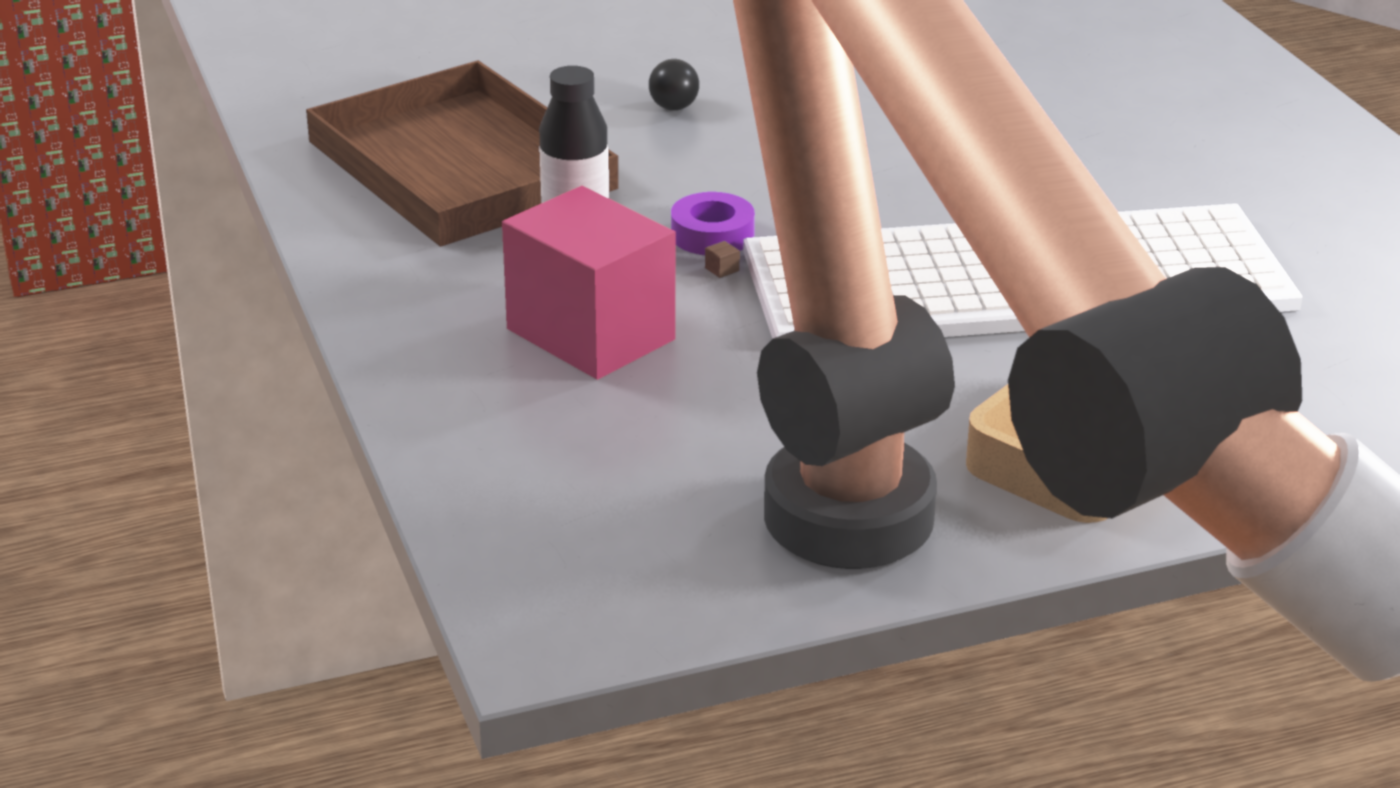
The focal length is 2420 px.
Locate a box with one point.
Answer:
[589, 281]

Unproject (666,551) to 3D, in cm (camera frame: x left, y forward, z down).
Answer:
(1.9, 140.1, 9.1)

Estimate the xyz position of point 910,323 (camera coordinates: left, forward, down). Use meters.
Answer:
(-0.118, 1.357, -0.040)

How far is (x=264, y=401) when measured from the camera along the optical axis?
2520 millimetres

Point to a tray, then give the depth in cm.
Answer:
[442,148], 181.7 cm

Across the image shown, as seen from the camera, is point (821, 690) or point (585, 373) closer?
point (585, 373)

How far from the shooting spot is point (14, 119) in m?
3.296

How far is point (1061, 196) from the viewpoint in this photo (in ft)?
3.215

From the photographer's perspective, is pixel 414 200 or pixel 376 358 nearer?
pixel 376 358

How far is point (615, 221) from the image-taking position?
5.119ft

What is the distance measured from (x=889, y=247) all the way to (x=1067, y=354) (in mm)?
765

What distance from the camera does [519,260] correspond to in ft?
5.130

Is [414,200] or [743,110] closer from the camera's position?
[414,200]

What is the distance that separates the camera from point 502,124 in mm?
1851

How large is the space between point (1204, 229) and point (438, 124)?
0.582 m

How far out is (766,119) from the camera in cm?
131.0

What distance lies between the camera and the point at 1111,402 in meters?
0.894

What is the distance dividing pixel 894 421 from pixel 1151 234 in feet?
1.346

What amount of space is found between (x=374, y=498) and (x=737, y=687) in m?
0.284
